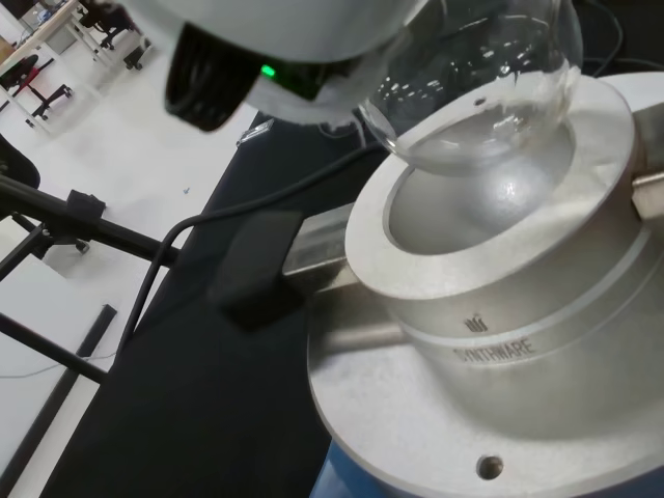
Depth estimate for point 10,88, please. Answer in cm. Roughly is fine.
602 cm
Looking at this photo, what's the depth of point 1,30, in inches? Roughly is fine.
210 in
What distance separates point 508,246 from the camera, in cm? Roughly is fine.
14 cm
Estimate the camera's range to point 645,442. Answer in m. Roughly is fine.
0.12 m
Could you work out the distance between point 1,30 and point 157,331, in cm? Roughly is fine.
585 cm
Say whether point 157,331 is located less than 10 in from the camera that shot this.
nope
